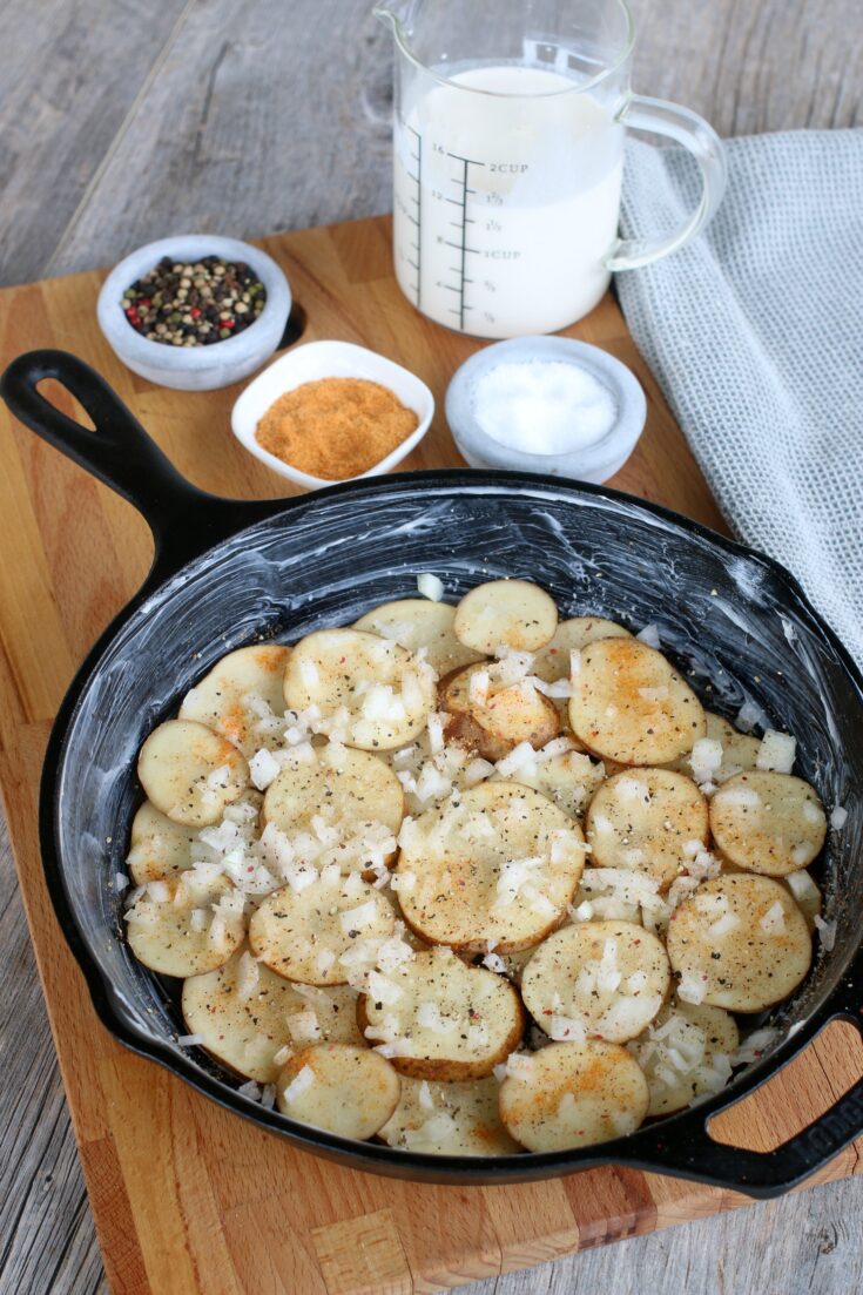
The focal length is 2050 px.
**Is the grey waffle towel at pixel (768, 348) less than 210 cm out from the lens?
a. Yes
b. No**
a. Yes

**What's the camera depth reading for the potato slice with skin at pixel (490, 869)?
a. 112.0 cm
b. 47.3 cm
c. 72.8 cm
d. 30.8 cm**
c. 72.8 cm

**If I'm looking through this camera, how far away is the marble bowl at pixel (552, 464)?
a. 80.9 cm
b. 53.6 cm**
a. 80.9 cm

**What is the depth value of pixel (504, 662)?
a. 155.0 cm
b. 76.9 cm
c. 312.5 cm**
b. 76.9 cm

